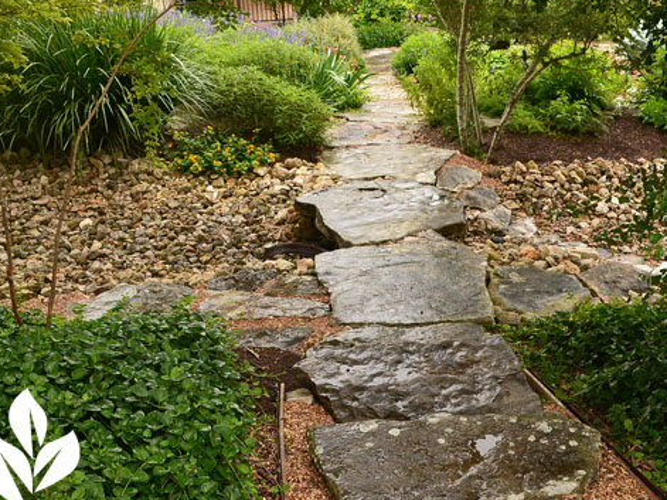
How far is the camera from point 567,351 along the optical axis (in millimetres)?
3853

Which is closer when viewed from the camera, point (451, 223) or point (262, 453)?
point (262, 453)

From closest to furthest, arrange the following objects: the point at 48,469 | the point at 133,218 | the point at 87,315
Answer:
the point at 48,469
the point at 87,315
the point at 133,218

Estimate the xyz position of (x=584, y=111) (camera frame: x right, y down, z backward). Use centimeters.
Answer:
(273, -151, -836)

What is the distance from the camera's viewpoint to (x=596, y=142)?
8.21m

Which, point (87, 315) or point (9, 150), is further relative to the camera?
point (9, 150)

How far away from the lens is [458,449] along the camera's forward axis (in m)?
2.85

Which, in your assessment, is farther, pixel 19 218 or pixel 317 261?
pixel 19 218

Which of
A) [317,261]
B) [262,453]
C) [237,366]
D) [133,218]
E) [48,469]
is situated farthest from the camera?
[133,218]

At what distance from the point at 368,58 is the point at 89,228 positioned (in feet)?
29.5

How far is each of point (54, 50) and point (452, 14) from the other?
11.9ft

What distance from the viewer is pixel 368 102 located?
1055 cm

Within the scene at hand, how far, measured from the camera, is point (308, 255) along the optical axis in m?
6.02

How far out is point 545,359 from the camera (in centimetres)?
387

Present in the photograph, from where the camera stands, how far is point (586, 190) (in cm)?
716

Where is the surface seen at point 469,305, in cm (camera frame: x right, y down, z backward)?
(76, 31, -434)

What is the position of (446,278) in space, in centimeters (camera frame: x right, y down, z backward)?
(69, 17, -473)

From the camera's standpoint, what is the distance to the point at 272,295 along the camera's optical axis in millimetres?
4991

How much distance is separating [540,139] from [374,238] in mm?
3379

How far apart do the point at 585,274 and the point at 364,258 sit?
1503 mm

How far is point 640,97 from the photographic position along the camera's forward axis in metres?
9.11

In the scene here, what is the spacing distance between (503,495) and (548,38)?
4.99 m

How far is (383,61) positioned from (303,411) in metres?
11.6
